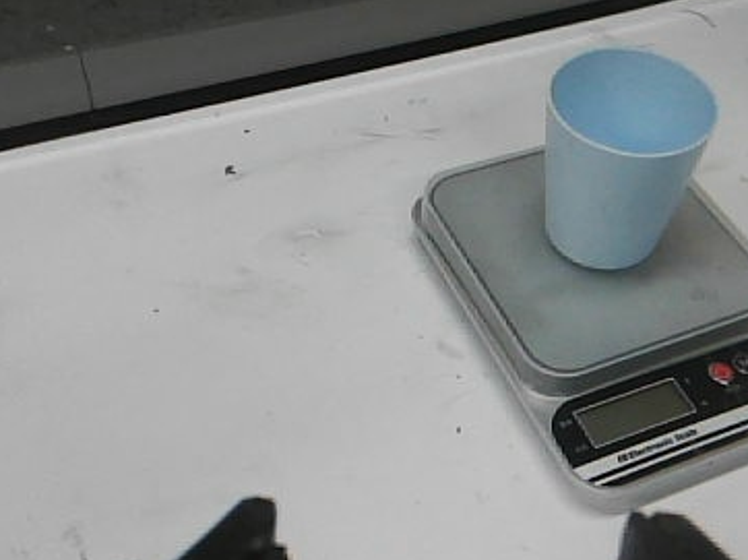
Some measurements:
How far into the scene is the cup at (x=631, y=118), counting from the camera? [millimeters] 477mm
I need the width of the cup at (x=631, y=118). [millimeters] 66mm
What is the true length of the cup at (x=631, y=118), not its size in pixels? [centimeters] 9.9cm
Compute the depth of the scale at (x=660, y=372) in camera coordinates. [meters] 0.471m
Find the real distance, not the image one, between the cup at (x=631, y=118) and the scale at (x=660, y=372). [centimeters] 12.0cm
